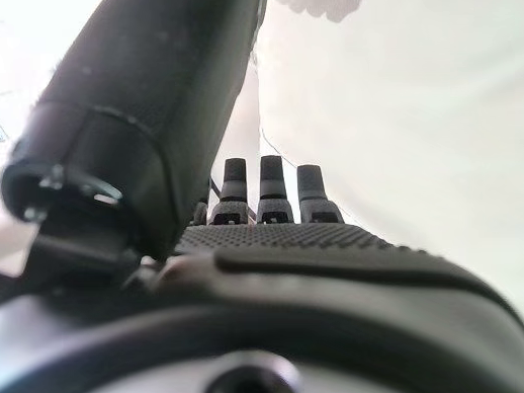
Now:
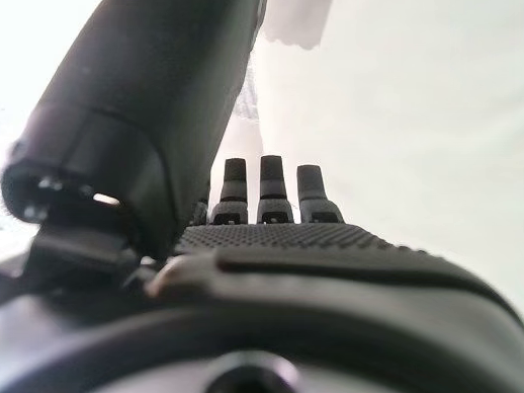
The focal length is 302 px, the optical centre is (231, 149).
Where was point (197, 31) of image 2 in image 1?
on the gripper
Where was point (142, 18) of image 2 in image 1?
on the gripper
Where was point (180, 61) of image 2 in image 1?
on the gripper
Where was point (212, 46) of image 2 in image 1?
on the gripper
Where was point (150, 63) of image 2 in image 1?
on the gripper
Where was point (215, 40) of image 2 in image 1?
on the gripper
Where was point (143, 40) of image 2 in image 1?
on the gripper
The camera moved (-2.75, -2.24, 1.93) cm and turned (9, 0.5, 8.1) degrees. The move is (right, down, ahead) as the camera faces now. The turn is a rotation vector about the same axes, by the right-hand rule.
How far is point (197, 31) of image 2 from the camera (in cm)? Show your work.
In image 1: it moves with the camera, so can't triangulate
Estimated depth ≈ 6.2 cm
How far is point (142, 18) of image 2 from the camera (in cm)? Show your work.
In image 1: it moves with the camera, so can't triangulate
Estimated depth ≈ 5.9 cm
